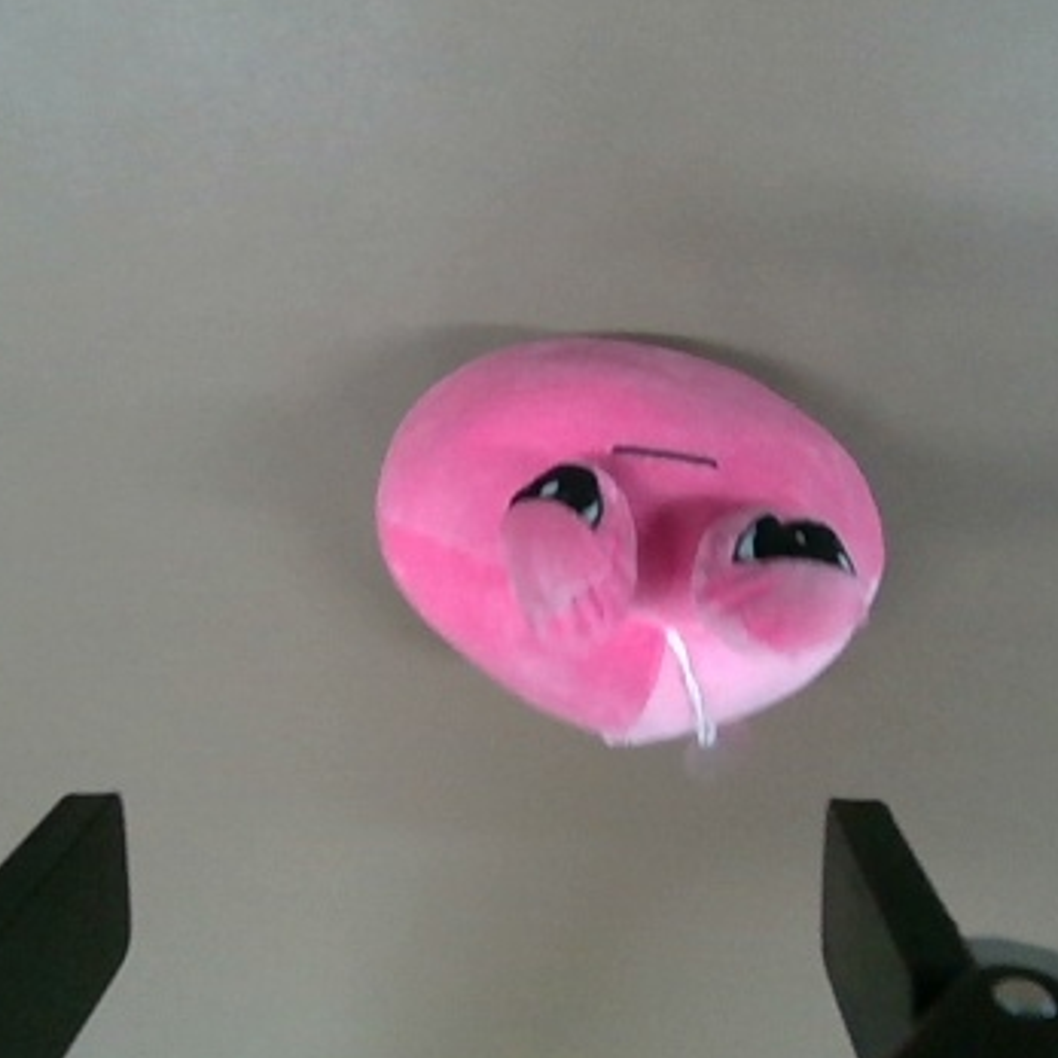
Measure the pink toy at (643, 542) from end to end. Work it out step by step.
True span ≈ 17.7 cm
Edge pixels: (428, 392), (826, 670)
Span in the image = √((826 - 428)² + (670 - 392)²) = 485 px
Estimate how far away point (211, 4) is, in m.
0.476
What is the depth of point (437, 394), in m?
0.456
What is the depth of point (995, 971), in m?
0.114
